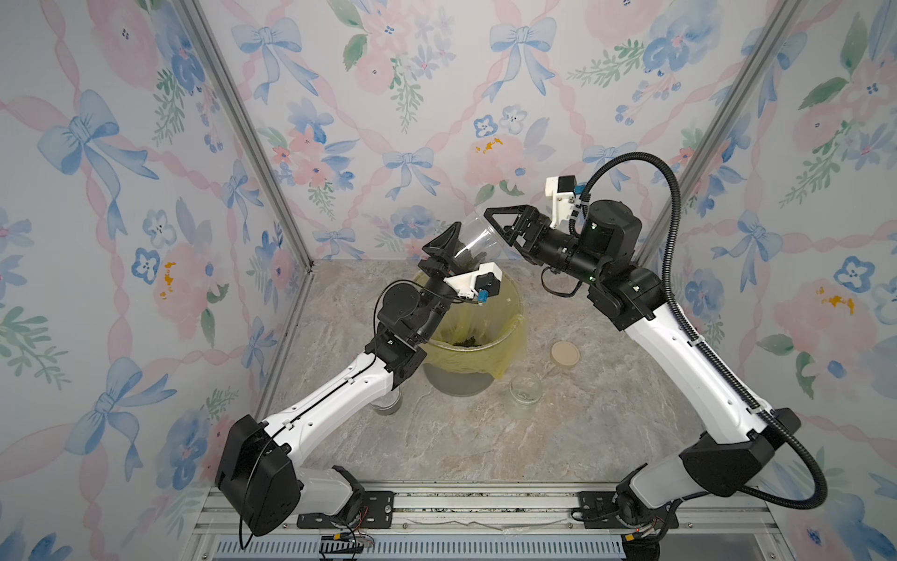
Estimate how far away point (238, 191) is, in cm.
88.7
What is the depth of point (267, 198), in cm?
102.0
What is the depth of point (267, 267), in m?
1.034
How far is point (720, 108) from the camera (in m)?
0.862
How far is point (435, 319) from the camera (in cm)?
58.7
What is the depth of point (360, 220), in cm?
113.3
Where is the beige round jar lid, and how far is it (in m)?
(565, 353), 0.994 m
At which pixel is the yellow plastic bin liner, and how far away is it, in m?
(477, 339), 0.968 m
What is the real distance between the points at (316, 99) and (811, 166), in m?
1.065
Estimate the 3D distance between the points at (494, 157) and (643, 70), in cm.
39.1
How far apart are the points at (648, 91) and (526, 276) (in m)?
0.598
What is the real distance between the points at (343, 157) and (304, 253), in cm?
39.6
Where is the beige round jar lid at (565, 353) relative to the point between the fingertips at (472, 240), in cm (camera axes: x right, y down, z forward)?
28.4, 26.4, 35.2
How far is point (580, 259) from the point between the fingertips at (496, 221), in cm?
16.9
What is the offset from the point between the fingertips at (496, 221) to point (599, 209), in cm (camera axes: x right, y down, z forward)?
12.1, 1.7, -15.1
